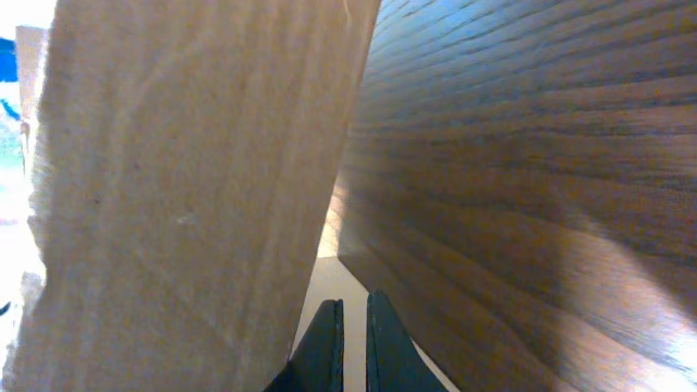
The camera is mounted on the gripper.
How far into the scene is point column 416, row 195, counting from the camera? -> ~0.173 m
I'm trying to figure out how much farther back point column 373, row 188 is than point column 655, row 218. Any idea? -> ~0.138 m
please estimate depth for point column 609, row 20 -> ~0.089 m
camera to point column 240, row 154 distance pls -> ~0.061 m
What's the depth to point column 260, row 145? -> ~0.062 m
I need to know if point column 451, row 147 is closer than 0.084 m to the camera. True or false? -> false
